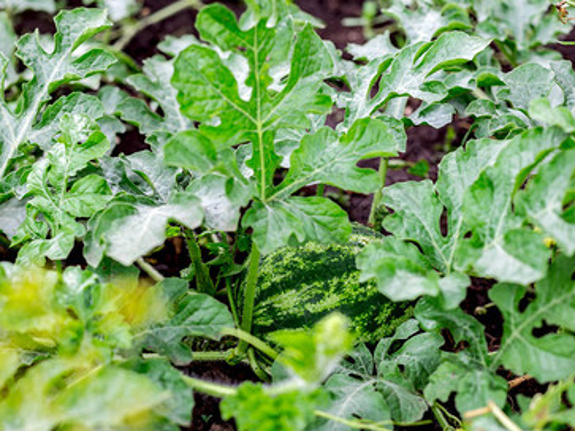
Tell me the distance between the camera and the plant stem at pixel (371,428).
~93.5 centimetres

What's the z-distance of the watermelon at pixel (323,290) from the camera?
~110.1 centimetres

